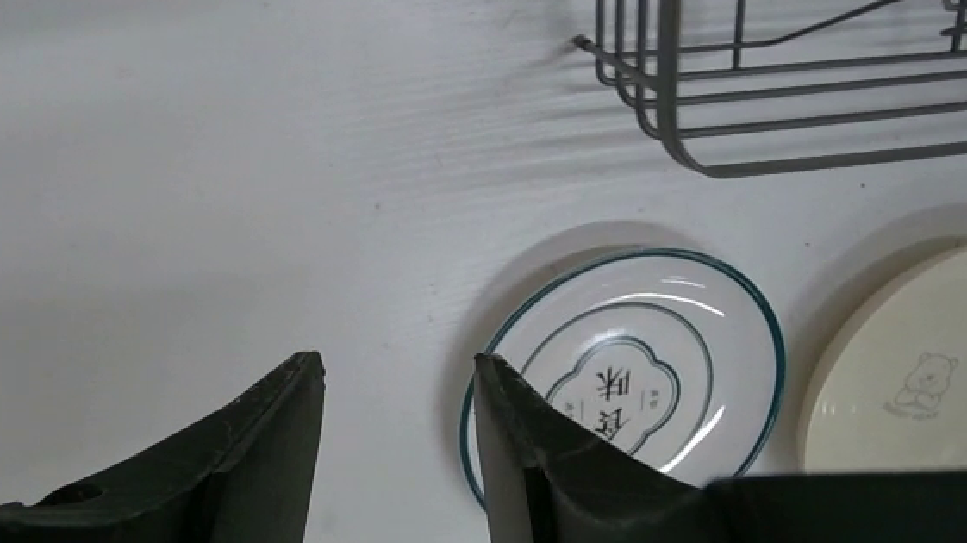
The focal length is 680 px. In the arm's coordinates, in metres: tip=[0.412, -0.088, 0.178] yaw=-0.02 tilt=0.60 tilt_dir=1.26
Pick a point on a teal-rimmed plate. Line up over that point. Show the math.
Teal-rimmed plate: at (654, 345)
Where the gripper would land: (338, 219)
Error right in the picture ≈ 0.163 m
Error up in the picture ≈ -0.077 m
Picture right, in the arm's axes = (cos(yaw), sin(yaw)) = (cos(-0.02), sin(-0.02)) = (1.000, -0.020)
Picture up, in the arm's axes = (-sin(yaw), cos(yaw)) = (0.020, 1.000)
Move = error right · picture right + error up · picture up = 0.163 · (1.000, -0.020) + (-0.077) · (0.020, 1.000) = (0.161, -0.080) m
Target = tip + move = (0.412, -0.088) + (0.161, -0.080) = (0.573, -0.168) m
Length of the move = √(0.161² + (-0.080)²) = 0.180 m
Lined up to begin with (within 0.02 m)? 0.180 ≥ 0.02, so no
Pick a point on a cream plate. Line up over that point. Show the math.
Cream plate: at (888, 388)
Where the gripper would land: (338, 219)
Error right in the picture ≈ 0.319 m
Error up in the picture ≈ -0.118 m
Picture right, in the arm's axes = (cos(yaw), sin(yaw)) = (cos(-0.02), sin(-0.02)) = (1.000, -0.020)
Picture up, in the arm's axes = (-sin(yaw), cos(yaw)) = (0.020, 1.000)
Move = error right · picture right + error up · picture up = 0.319 · (1.000, -0.020) + (-0.118) · (0.020, 1.000) = (0.317, -0.124) m
Target = tip + move = (0.412, -0.088) + (0.317, -0.124) = (0.729, -0.212) m
Length of the move = √(0.317² + (-0.124)²) = 0.340 m
Lined up to begin with (within 0.02 m)? 0.340 ≥ 0.02, so no
